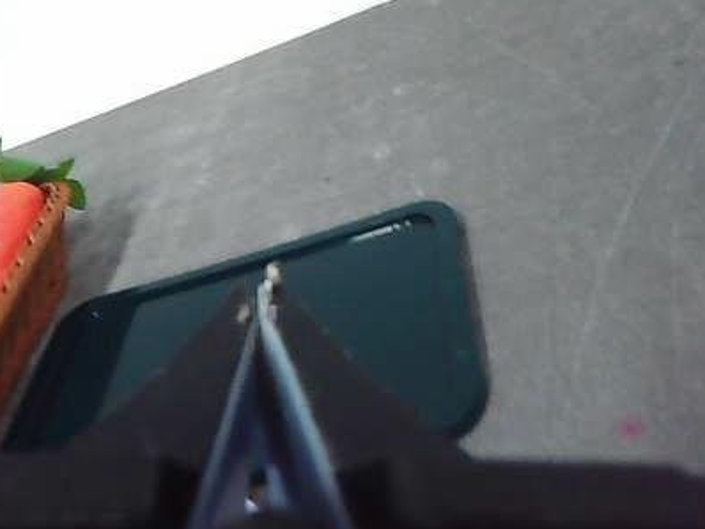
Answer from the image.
Point to the dark tray, then give the depth in inches. Answer in JSON.
=> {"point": [387, 314], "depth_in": 15.8}
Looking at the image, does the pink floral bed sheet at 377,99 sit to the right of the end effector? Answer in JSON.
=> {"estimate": null}
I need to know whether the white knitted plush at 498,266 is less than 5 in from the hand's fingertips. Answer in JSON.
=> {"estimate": null}
